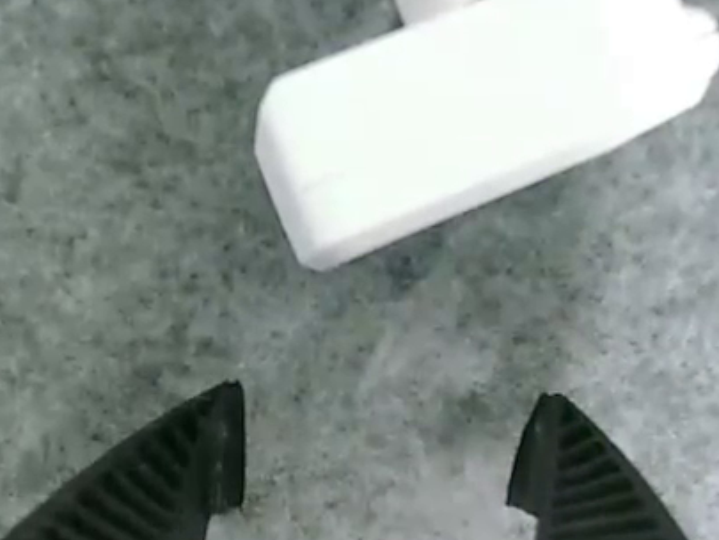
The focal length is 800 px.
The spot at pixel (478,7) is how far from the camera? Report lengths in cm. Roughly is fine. 9 cm
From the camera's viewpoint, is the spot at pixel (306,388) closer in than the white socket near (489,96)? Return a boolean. false
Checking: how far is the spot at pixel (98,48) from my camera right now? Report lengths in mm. 114 mm
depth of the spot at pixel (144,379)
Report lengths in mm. 126 mm
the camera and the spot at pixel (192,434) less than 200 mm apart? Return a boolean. true
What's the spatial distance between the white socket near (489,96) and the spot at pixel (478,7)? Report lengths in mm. 10 mm
